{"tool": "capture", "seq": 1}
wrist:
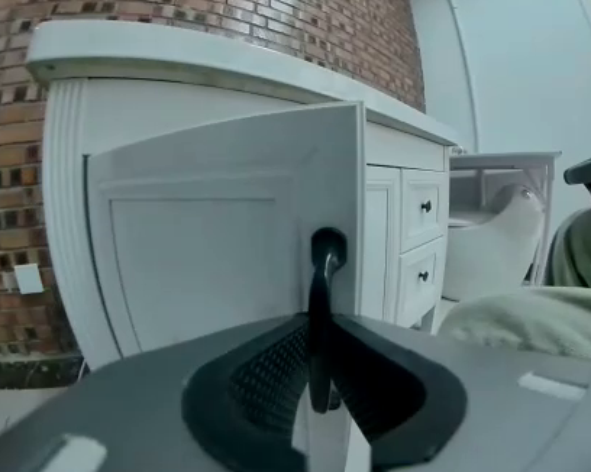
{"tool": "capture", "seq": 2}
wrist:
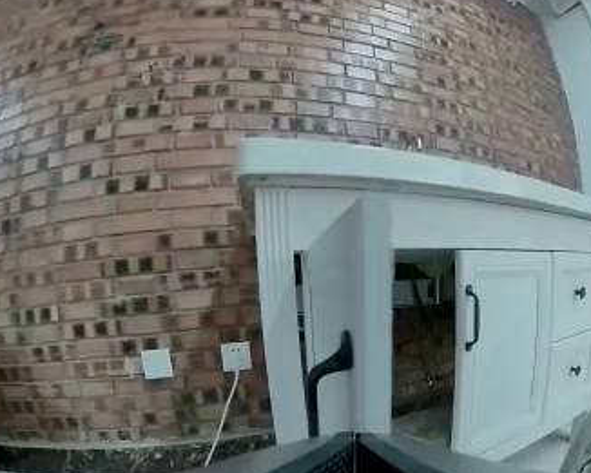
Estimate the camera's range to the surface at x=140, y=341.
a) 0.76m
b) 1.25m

a

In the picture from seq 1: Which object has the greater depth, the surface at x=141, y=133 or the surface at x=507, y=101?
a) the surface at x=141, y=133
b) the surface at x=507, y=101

b

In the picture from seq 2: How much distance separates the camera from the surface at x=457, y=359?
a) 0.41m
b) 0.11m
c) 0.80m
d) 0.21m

a

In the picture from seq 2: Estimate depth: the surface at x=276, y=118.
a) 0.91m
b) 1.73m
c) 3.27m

a

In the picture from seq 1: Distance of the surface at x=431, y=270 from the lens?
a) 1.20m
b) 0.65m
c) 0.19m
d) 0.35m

b

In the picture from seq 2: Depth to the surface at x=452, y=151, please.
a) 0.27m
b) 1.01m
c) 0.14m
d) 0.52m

b

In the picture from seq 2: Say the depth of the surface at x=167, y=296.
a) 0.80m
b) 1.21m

a

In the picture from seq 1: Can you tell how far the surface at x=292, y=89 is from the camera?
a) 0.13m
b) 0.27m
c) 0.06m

b

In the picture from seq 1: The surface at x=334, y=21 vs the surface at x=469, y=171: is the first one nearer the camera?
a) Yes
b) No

a

